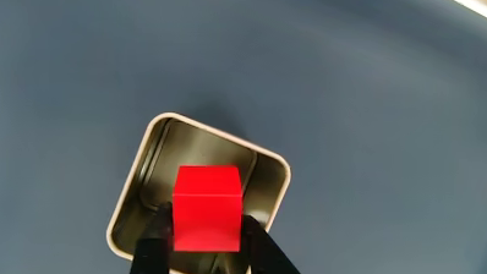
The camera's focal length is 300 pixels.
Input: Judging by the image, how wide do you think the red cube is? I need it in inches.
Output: 1.3
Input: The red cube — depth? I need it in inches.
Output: 5.5
